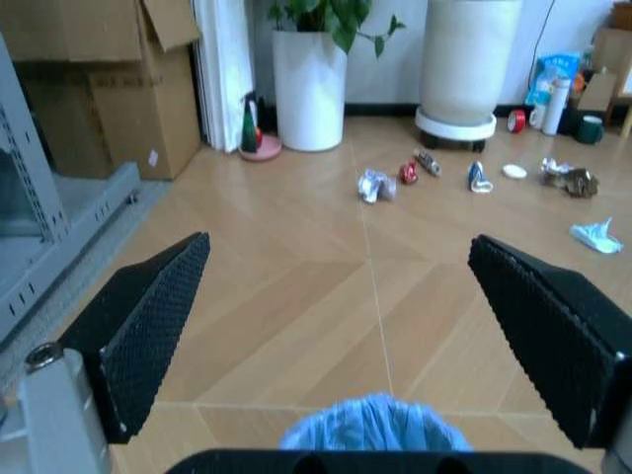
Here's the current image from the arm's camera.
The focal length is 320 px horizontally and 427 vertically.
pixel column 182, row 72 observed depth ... 1366 mm
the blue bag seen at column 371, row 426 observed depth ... 351 mm
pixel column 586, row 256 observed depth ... 965 mm
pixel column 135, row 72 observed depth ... 1150 mm
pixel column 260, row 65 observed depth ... 1782 mm
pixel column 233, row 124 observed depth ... 1499 mm
